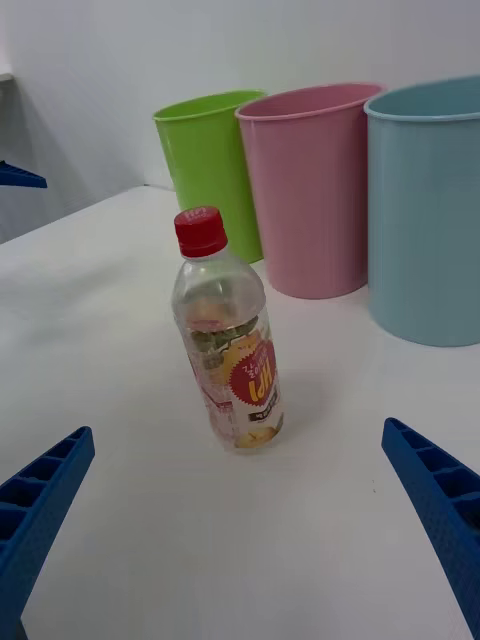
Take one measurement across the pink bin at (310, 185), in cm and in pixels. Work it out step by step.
Real span ≈ 26.4 cm
Edge pixels: (306, 88), (346, 293)
Apparent span = sqrt((346 - 306)^2 + (293 - 88)^2) = 209 px
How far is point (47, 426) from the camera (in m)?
0.412
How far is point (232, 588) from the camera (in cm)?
26.2
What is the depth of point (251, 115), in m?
0.477
